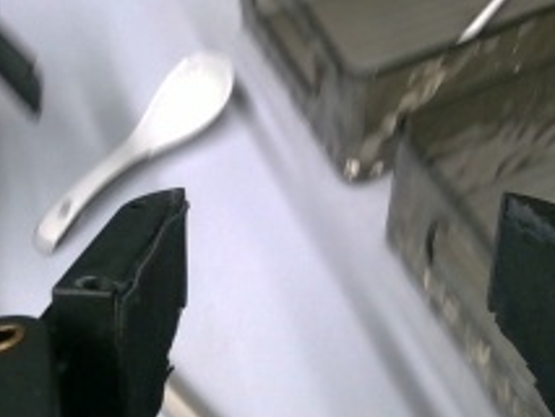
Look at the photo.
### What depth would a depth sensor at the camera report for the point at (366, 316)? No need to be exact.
246 millimetres

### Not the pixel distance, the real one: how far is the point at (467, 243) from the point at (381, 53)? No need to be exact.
183 millimetres

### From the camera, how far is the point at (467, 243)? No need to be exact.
188 millimetres

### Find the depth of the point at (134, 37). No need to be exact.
366 millimetres

